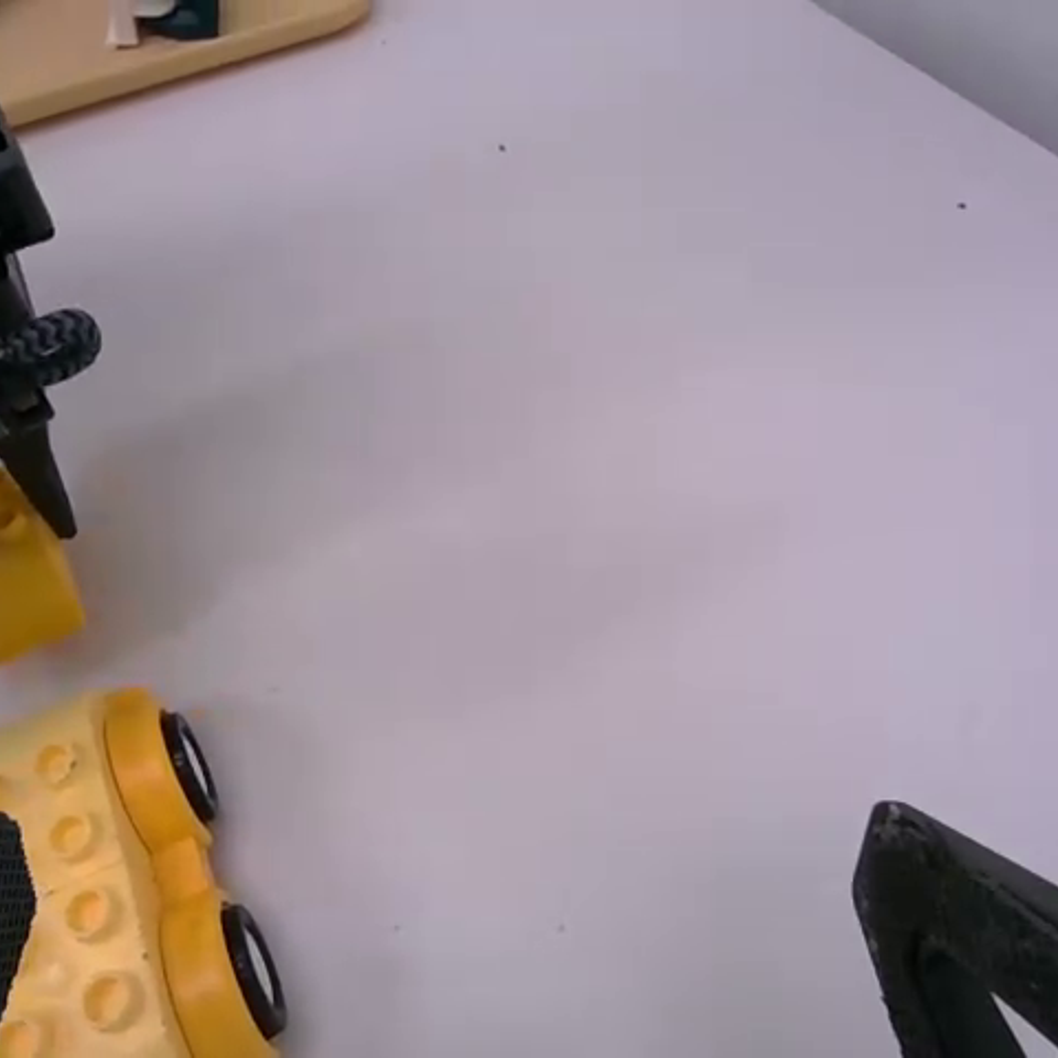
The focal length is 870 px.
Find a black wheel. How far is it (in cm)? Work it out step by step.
Pixel: (188, 759)
Edge pixels: (169, 713), (212, 821)
Size in pixels = sqrt((212 - 169)**2 + (821 - 713)**2) = 116 px
Actual size ~ 2.7 cm
Distance from the camera = focal length * actual size / size in pixels = 870 * 2.7 / 116 = 20.2 cm
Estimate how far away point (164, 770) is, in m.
0.183
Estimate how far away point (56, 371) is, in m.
0.145
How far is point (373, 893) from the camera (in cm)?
19.6
